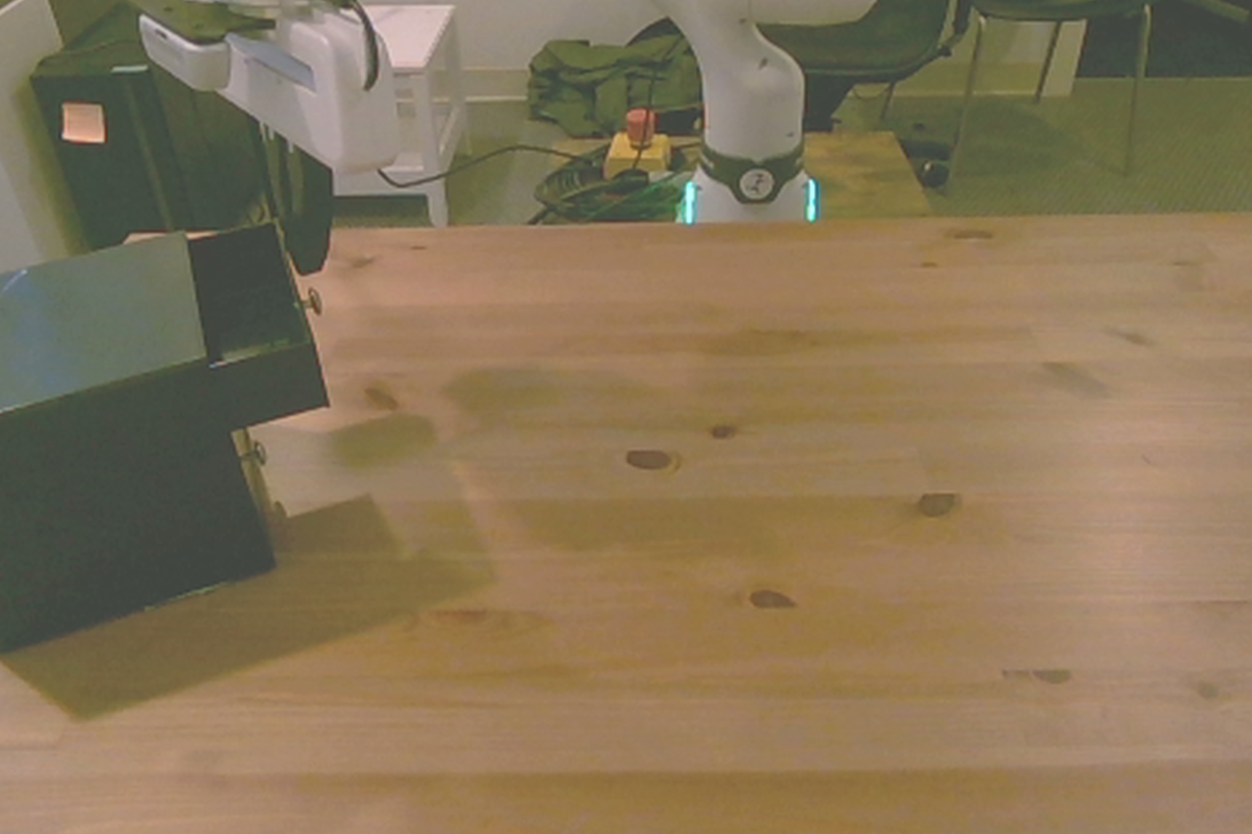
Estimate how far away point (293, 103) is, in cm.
57.7
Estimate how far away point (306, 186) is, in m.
0.631
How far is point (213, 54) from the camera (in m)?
0.656
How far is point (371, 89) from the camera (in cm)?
54.4
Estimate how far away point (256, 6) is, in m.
0.554
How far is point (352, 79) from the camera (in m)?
0.536
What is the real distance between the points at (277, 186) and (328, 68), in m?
0.143
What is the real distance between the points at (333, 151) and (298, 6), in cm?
8.2
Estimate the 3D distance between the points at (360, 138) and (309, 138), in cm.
4.1
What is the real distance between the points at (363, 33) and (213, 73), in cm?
19.1
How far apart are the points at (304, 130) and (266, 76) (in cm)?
5.0
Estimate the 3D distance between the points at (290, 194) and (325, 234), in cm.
3.7
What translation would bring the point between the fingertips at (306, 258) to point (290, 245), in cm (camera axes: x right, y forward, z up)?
-0.6, -1.4, 0.8
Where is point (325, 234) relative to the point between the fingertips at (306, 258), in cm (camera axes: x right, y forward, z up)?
1.6, -1.3, 1.5
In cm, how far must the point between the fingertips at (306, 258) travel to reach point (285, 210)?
3.8
